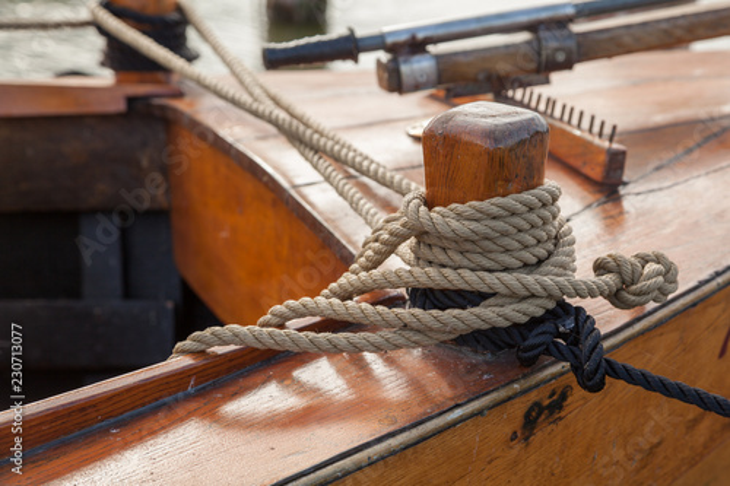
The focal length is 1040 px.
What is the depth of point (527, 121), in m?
0.838
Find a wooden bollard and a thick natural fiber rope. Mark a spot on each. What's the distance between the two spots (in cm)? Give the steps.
Wooden bollard: pixel (478, 170), depth: about 84.1 cm
Thick natural fiber rope: pixel (441, 275), depth: about 86.2 cm
Difference in the image plane: about 9.0 cm
Depth difference = 86.2 - 84.1 = 2.1 cm
Distance = sqrt(difference in the image plane^2 + depth difference^2) = sqrt(9.0^2 + 2.1^2) = 9.2 cm
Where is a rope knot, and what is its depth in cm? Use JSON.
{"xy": [568, 345], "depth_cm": 85.8}
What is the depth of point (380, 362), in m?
0.903
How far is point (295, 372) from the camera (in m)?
0.896
